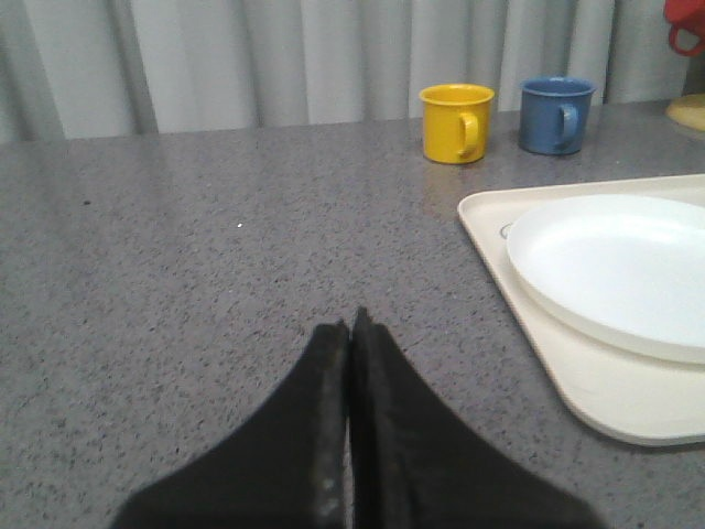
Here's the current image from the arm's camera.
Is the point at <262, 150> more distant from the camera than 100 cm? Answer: nope
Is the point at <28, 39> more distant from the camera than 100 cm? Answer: nope
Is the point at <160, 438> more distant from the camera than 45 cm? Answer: nope
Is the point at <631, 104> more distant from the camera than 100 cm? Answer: nope
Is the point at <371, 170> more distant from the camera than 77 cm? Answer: nope
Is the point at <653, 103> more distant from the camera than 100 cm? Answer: nope
